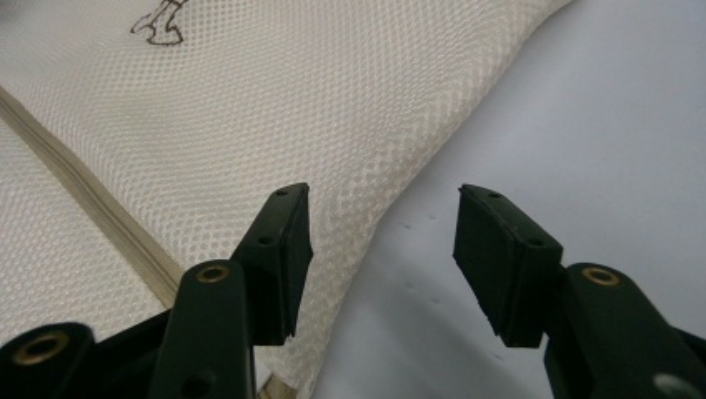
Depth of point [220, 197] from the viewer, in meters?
The camera is 0.161 meters from point [220, 197].
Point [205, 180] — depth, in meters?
I'd estimate 0.166 meters.
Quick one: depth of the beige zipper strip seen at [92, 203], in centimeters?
I'd estimate 17.2 centimeters.
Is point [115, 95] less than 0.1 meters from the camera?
No
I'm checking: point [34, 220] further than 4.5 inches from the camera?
Yes
